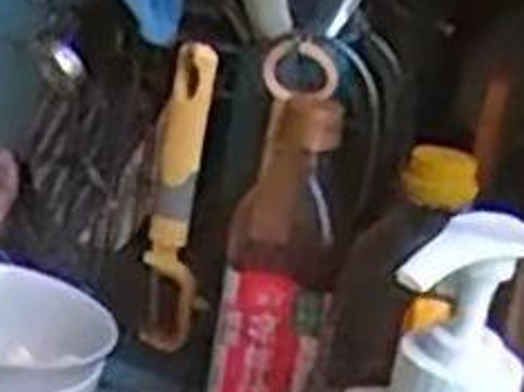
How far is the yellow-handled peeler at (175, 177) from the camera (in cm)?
80.5
